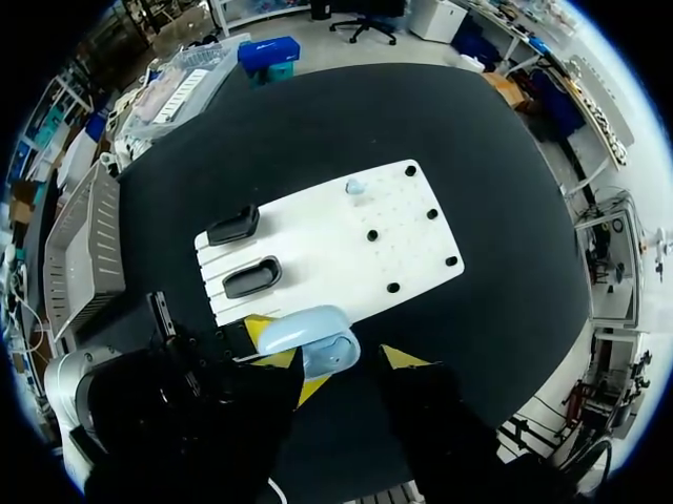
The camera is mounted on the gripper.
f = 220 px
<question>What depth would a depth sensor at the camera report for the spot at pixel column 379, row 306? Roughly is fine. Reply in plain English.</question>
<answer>I'd say 9 inches.</answer>
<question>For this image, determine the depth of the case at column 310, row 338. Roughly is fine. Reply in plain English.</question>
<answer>That's 4 inches.</answer>
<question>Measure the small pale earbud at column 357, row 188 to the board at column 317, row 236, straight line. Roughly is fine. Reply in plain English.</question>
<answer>Roughly 3 inches.</answer>
